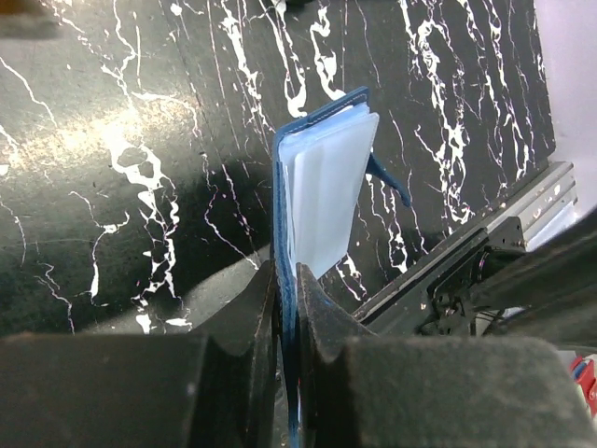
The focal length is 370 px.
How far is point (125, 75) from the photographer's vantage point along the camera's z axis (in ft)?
0.690

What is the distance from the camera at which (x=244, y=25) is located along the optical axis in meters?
0.252

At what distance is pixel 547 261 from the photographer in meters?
0.114

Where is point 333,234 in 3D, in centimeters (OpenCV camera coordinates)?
(2.3, 0.4, 20.1)

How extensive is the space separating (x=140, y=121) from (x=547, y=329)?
220mm

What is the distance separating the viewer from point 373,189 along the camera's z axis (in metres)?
0.327

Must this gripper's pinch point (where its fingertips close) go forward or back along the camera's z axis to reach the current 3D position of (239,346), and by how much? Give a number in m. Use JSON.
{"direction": "back", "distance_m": 0.084}

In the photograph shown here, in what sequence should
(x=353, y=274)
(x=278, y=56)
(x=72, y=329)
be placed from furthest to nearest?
(x=353, y=274) > (x=278, y=56) > (x=72, y=329)

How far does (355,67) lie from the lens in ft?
1.020

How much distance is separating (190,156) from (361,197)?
0.153 meters

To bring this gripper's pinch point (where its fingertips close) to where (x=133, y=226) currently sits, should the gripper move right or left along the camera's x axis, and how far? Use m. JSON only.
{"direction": "left", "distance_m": 0.092}

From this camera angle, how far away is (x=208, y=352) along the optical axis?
0.039 m

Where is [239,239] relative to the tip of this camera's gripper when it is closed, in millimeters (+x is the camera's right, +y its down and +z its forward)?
(-35, -10, 105)

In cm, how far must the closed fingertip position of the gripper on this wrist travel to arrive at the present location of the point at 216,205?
11.1

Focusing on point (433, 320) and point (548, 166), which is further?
point (548, 166)

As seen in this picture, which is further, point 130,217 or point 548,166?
point 548,166

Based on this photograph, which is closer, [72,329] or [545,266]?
[545,266]

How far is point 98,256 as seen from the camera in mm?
205

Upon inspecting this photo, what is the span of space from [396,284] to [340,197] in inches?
7.46

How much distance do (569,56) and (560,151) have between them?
0.441 feet

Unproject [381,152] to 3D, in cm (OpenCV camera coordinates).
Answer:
(8.1, -6.8, 33.2)

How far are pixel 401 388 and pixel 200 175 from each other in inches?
8.77

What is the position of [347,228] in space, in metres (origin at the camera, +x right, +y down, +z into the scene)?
(0.033, 0.001, 0.214)

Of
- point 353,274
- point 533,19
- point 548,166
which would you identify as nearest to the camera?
point 353,274

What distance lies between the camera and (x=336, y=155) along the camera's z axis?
0.561ft

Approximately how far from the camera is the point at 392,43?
33.5 centimetres

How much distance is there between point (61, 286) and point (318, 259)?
14.0cm
